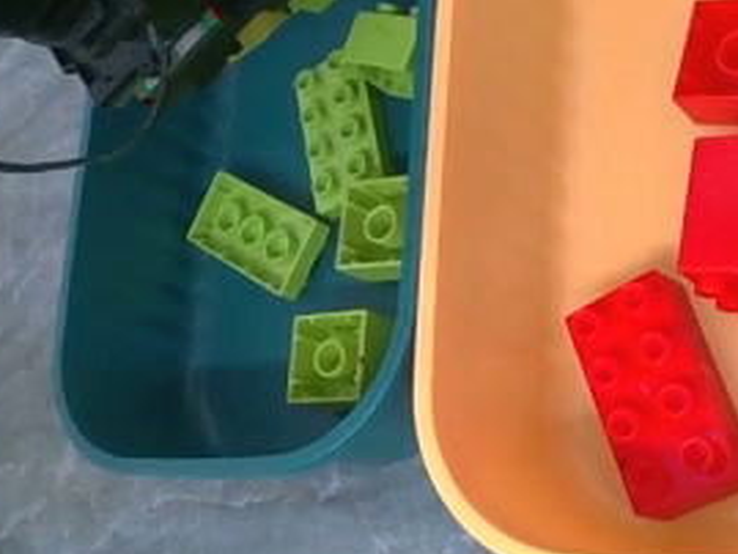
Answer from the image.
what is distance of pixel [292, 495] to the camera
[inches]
about 15.6 in
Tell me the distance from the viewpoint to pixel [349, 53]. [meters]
about 0.392 m
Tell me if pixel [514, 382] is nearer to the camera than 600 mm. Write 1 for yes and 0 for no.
1
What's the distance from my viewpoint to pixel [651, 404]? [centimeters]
about 29.9 cm
